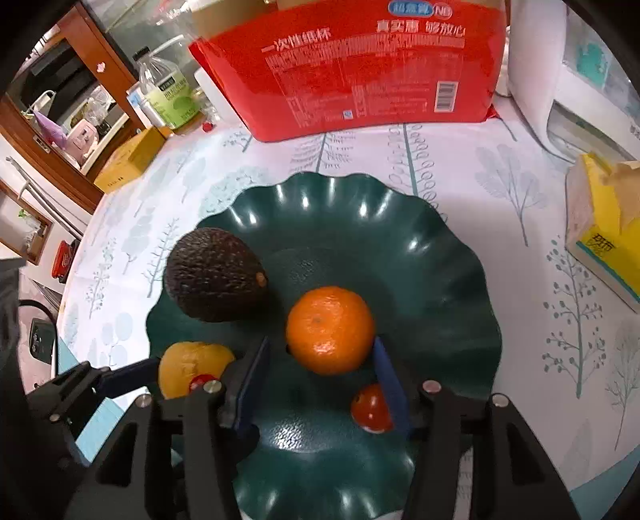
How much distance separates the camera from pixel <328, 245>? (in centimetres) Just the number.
16.6
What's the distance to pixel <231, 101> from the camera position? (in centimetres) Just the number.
18.7
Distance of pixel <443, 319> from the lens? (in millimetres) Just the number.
124
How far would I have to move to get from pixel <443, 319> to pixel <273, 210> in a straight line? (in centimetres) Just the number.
13.9
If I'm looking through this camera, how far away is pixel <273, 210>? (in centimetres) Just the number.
17.8
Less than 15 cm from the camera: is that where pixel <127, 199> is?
No.
